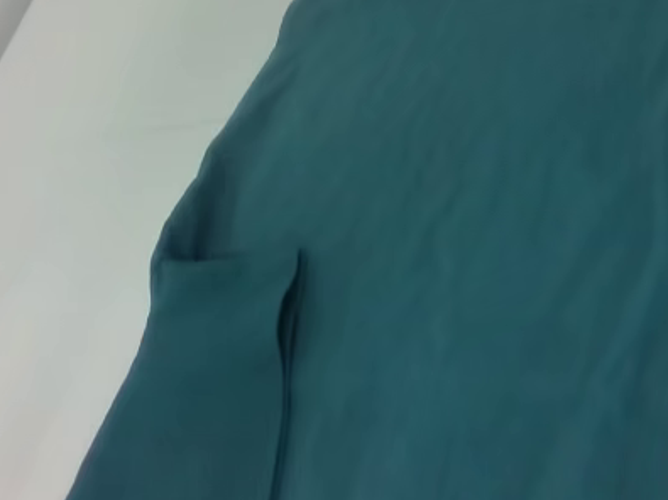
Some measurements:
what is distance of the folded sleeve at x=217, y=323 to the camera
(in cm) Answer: 45.8
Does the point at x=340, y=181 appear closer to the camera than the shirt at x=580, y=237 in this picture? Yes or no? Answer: No
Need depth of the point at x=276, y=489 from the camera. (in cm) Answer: 38.8
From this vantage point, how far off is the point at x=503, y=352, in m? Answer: 0.352
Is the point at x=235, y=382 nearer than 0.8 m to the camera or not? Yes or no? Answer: Yes
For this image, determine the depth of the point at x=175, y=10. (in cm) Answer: 67.3
